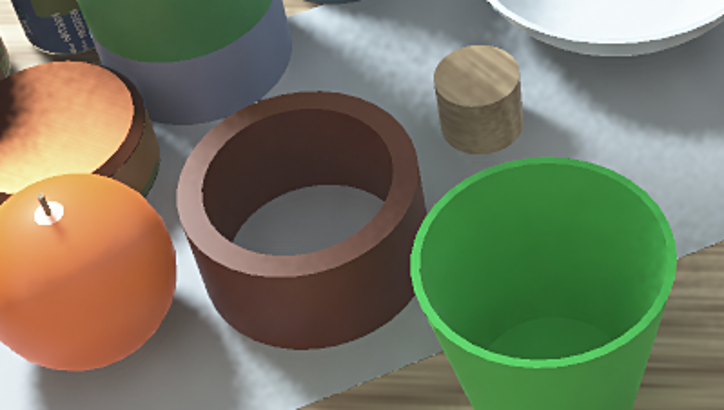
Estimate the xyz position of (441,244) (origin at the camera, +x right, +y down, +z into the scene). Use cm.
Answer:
(2.9, 1.4, 53.2)

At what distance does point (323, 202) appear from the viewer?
0.642 meters

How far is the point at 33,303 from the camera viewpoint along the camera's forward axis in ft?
1.816

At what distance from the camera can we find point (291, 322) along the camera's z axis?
0.580 m

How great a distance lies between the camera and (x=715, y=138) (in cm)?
63.3

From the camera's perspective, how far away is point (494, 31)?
0.694 m

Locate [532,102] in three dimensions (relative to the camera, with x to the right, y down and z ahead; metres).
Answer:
(0.076, -0.046, 0.662)

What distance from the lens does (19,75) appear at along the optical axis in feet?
2.193

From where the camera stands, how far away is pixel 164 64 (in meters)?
0.654

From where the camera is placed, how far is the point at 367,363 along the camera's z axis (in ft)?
1.920
